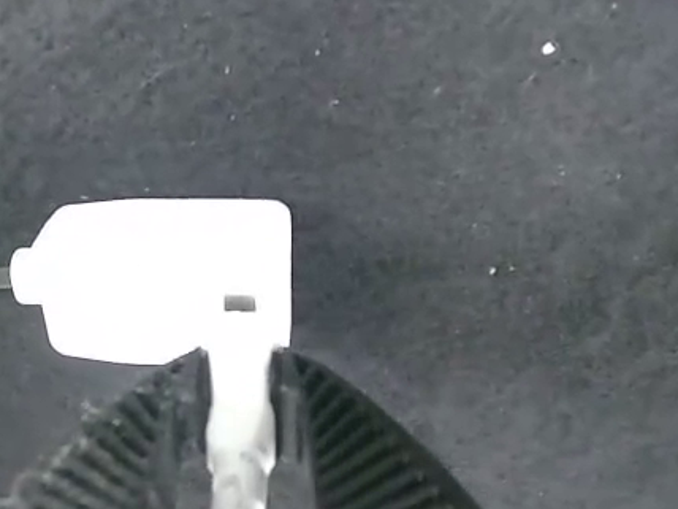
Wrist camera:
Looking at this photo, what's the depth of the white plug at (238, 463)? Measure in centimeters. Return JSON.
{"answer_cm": 12.3}
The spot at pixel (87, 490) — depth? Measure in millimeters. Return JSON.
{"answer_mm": 91}
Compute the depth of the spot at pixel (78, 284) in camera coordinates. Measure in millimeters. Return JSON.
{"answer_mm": 130}
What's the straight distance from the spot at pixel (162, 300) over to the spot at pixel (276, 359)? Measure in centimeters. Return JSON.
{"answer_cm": 2.4}
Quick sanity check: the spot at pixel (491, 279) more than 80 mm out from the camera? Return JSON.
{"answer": true}
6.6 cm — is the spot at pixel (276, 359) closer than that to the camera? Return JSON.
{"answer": false}
